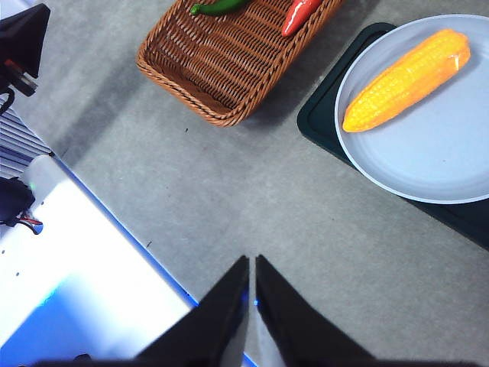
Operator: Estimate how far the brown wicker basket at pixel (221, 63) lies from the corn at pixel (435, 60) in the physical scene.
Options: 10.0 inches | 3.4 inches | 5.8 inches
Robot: 10.0 inches
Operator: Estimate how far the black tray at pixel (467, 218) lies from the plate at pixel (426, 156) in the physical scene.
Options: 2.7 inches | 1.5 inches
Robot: 2.7 inches
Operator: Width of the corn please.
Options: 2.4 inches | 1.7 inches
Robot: 1.7 inches
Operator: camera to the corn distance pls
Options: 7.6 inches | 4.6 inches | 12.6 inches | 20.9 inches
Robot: 12.6 inches
